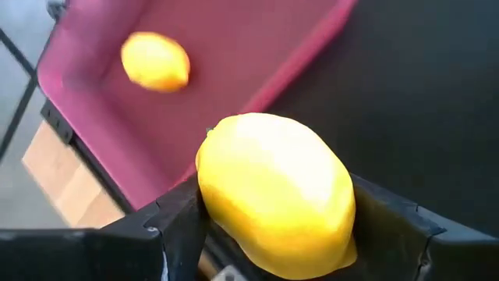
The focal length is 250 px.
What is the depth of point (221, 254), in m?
0.259
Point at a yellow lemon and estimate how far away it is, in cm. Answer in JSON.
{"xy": [272, 191], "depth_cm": 7.9}
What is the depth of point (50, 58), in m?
0.240
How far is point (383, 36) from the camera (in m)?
0.193
